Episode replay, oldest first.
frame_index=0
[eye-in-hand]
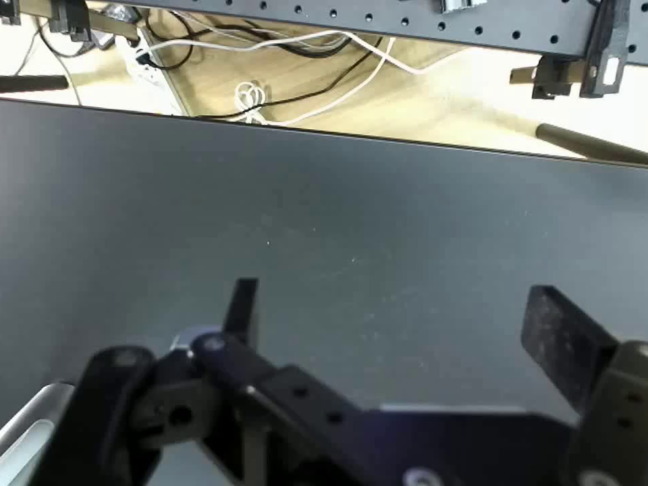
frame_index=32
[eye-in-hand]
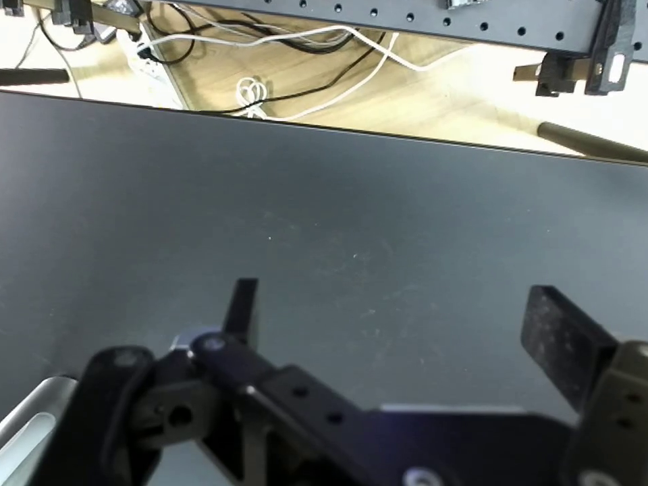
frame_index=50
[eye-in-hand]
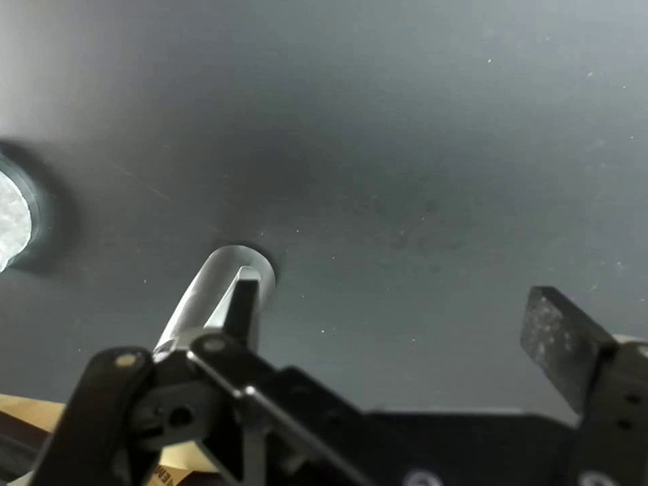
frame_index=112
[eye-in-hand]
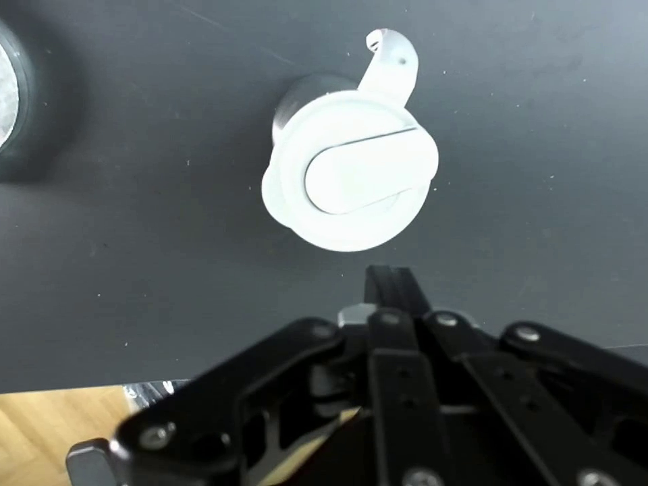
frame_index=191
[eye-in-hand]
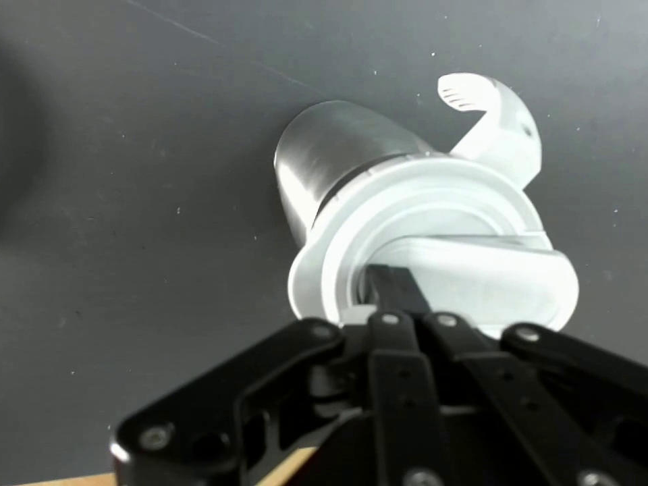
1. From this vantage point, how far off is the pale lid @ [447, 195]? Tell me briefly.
It's about 0.175 metres away.
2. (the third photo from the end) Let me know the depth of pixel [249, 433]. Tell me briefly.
The depth is 0.097 metres.
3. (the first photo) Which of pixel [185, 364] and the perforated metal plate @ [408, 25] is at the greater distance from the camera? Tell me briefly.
Farther: the perforated metal plate @ [408, 25]
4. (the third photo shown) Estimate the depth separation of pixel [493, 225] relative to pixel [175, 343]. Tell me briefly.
0.134 metres more distance.
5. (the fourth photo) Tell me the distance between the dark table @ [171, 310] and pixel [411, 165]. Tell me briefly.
They're about 0.384 metres apart.
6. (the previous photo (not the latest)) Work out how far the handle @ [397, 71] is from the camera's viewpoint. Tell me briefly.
Close to 0.271 metres.
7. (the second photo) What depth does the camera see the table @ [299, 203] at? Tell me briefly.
0.554 metres or so.
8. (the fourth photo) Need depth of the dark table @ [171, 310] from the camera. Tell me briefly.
It's about 0.554 metres away.
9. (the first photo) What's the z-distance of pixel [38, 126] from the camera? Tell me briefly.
That's 0.554 metres.
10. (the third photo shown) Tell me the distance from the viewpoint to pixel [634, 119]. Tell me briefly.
I'd say 0.526 metres.
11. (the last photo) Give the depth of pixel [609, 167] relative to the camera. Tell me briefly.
It's about 0.429 metres away.
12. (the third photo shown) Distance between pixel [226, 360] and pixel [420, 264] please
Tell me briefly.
That's roughly 0.530 metres.
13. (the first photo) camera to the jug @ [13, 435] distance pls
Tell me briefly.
0.574 metres or so.
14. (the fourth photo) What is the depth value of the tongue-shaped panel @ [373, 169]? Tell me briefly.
0.260 metres from the camera.
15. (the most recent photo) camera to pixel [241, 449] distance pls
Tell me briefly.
Roughly 0.087 metres from the viewpoint.
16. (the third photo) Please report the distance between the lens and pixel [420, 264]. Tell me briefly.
Around 0.620 metres.
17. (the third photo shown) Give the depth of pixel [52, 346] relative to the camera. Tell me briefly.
I'd say 0.753 metres.
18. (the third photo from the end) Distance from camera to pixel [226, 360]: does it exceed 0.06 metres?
Yes
